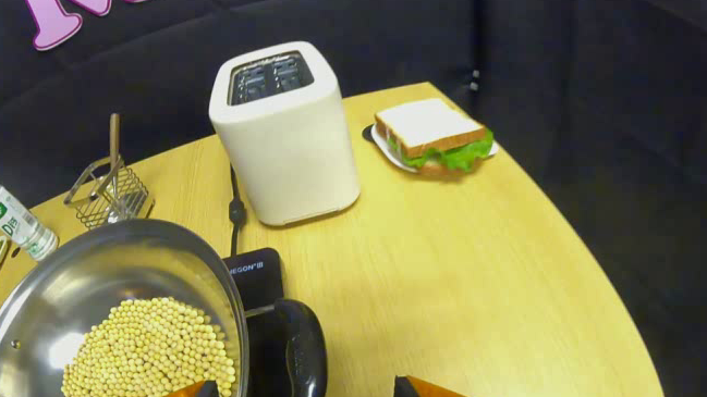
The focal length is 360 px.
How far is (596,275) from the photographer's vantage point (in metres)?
0.268

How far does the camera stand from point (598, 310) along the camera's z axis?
242mm

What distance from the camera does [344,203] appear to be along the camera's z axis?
0.375m

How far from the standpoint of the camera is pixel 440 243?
331mm

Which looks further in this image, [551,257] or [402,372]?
[551,257]

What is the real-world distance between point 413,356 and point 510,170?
0.266 metres

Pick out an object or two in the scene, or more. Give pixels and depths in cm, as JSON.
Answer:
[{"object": "toaster", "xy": [287, 136], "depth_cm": 30.0}, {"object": "wooden table", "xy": [474, 292], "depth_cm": 28.3}]

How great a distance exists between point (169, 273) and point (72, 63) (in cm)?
61.7

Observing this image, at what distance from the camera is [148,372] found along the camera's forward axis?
20.8cm

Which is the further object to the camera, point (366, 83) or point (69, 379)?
point (366, 83)

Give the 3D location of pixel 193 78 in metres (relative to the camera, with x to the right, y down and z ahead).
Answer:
(-0.317, -0.292, 0.635)

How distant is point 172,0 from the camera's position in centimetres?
50.1

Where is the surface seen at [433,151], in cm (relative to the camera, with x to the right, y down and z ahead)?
(8.8, -6.0, 38.0)

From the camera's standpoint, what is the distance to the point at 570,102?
658 mm

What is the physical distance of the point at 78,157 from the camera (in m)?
0.634

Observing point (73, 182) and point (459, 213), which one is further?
point (73, 182)

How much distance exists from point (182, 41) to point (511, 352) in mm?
751

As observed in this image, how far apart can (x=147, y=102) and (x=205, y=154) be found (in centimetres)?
24.5
